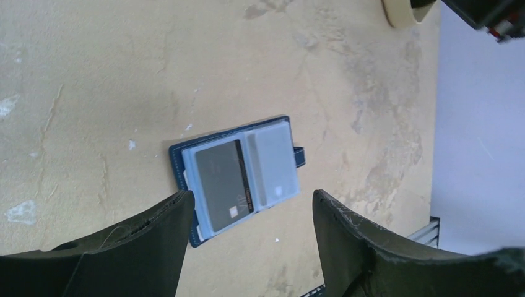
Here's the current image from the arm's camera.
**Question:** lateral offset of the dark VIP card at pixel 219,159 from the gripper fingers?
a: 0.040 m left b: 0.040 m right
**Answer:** a

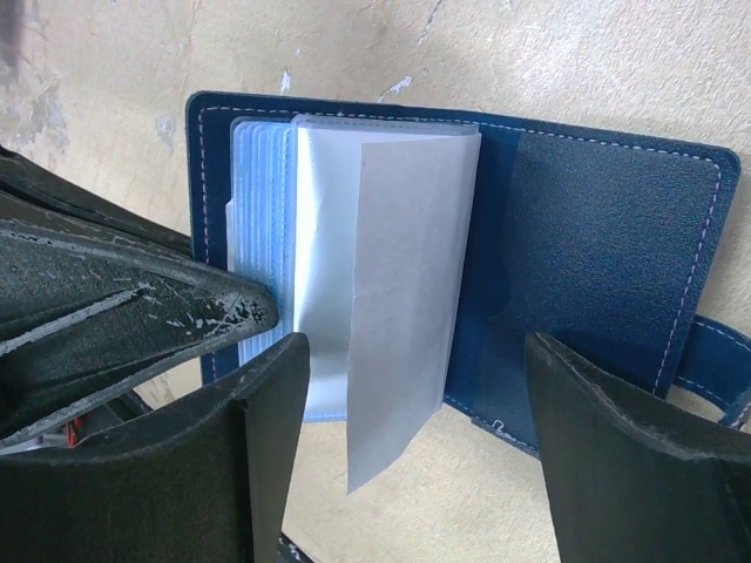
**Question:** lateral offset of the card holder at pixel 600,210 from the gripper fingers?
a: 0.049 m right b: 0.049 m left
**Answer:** a

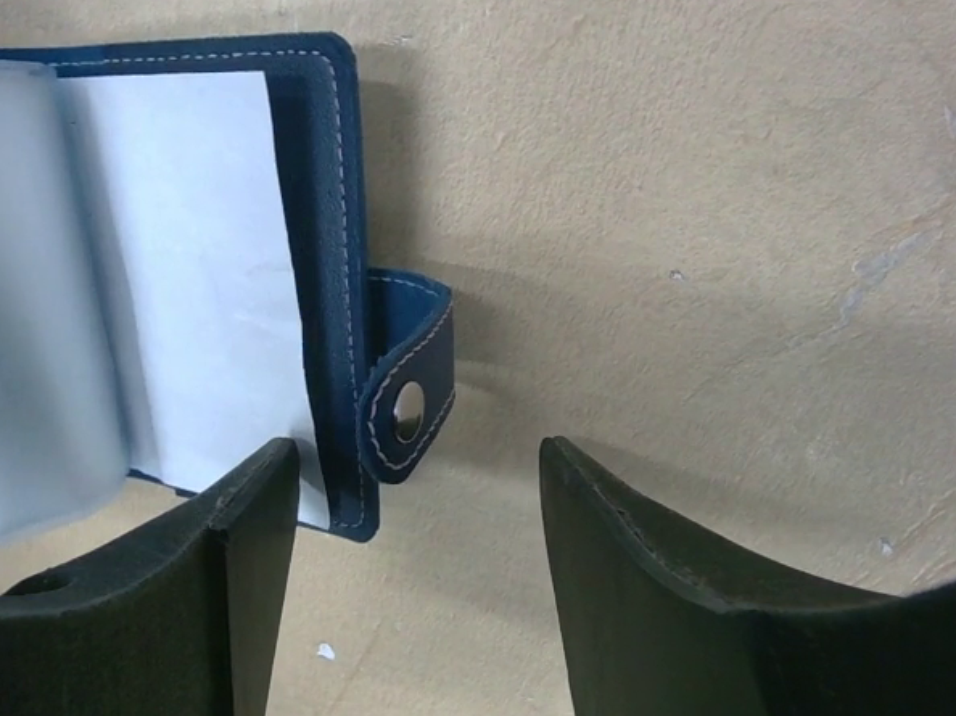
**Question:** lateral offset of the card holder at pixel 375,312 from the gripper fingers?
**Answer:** 0.008 m left.

